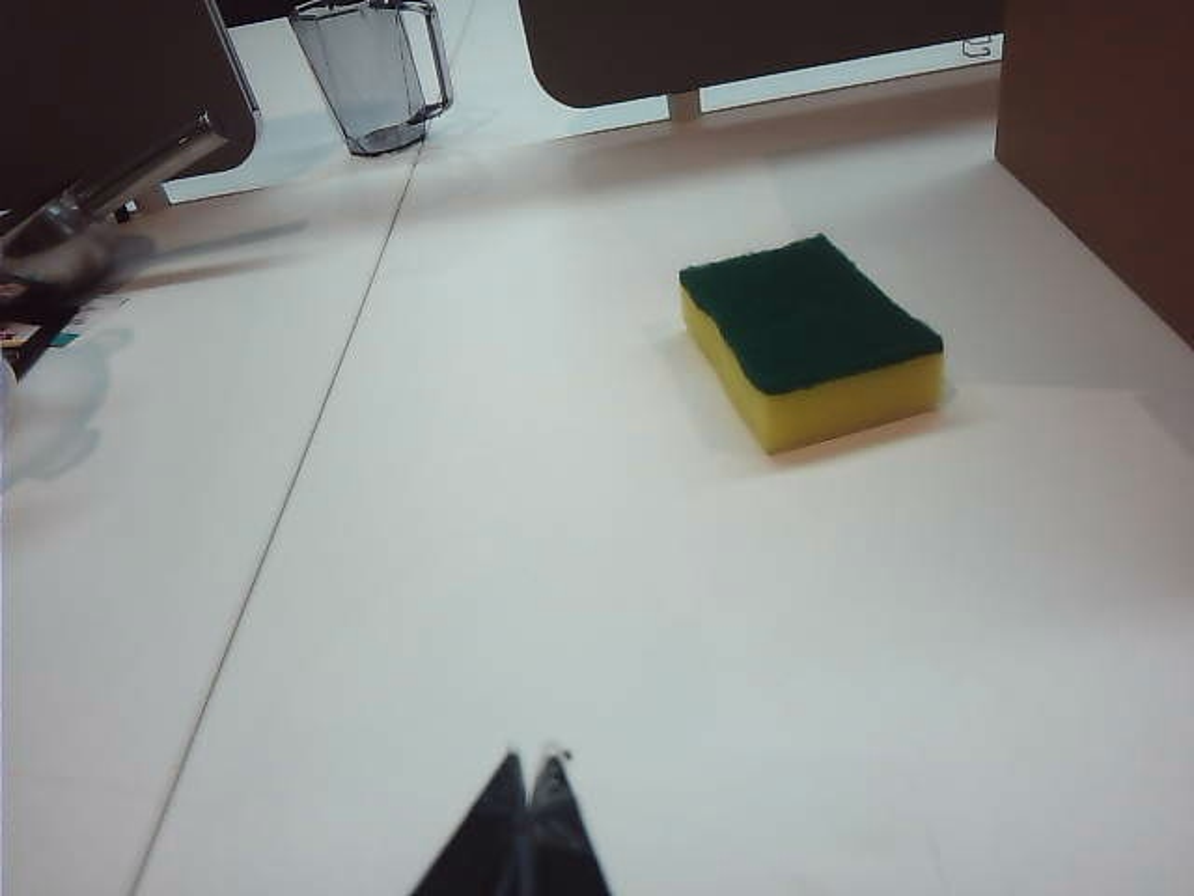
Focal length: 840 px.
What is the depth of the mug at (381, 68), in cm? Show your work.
Real size ≈ 9.8 cm
Endpoints: (317, 85), (445, 53)
Apparent size = sqrt((445 - 317)^2 + (85 - 53)^2) = 132 px
Distance from the camera = focal length * real size / apparent size = 840 * 9.8 / 132 = 62.4 cm
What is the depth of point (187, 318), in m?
0.481
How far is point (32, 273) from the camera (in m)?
0.498
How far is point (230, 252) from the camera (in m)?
0.548
